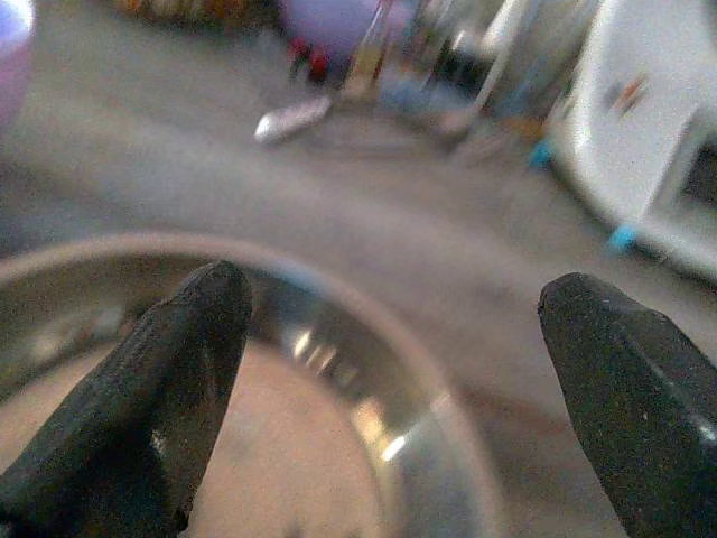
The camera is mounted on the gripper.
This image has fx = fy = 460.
Operator: What's the camera depth reading for the surface at (326, 520), in mm?
Robot: 116 millimeters
Operator: What's the depth to the surface at (493, 98), in mm?
Robot: 553 millimeters
Operator: Check whether the surface at (271, 56) lies at a greater depth than the surface at (649, 374).
Robot: Yes
Operator: Is the surface at (100, 66) set back farther from the camera than the surface at (332, 122)?
Robot: No
Operator: How far apart are the surface at (649, 374) and the surface at (402, 91) in real space, point to point, in mm?
Robot: 426 millimeters
Operator: What's the distance to the surface at (402, 91) from the camera position, in mm?
Robot: 447 millimeters
